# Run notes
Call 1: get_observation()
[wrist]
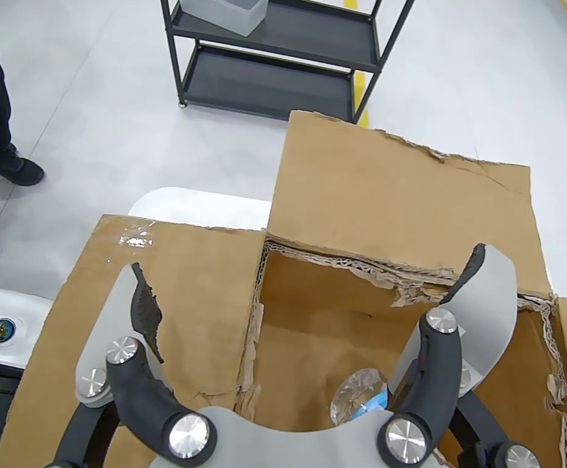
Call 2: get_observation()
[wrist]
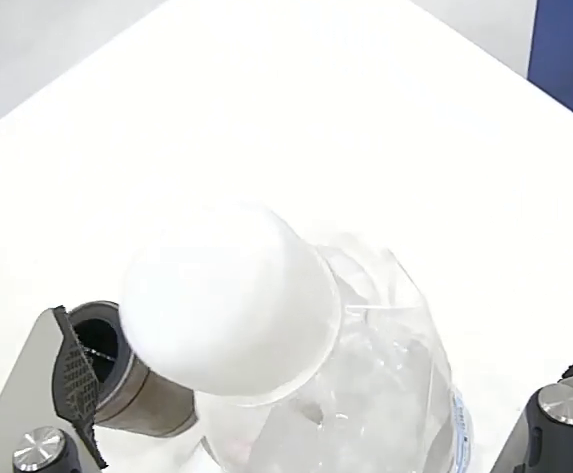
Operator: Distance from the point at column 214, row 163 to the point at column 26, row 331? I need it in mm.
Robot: 162mm
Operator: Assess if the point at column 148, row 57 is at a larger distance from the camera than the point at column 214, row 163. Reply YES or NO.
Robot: YES
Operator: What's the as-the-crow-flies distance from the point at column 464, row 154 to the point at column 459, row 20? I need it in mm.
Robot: 1127mm
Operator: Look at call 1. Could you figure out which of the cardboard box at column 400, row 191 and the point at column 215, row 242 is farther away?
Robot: The cardboard box at column 400, row 191
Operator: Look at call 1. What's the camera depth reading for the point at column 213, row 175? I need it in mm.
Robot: 1184mm
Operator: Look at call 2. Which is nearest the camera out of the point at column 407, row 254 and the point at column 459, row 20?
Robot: The point at column 407, row 254
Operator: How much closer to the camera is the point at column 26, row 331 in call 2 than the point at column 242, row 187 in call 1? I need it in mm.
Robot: 853mm
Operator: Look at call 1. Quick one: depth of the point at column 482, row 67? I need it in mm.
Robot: 1790mm
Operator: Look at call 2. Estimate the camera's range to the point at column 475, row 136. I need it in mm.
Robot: 279mm
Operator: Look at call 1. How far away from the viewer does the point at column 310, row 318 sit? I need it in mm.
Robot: 339mm
